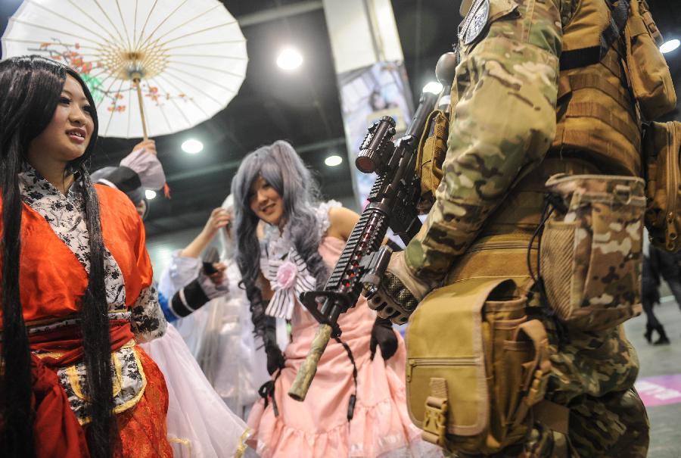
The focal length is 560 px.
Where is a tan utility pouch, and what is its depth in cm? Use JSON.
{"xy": [474, 366], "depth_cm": 73.4}
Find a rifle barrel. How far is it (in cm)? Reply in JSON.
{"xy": [310, 363], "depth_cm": 80.9}
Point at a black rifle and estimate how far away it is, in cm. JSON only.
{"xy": [370, 229], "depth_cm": 100.4}
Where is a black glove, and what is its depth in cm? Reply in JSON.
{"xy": [265, 329], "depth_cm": 153.8}
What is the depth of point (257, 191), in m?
1.61
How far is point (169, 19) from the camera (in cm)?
168.5
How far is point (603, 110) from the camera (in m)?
0.82
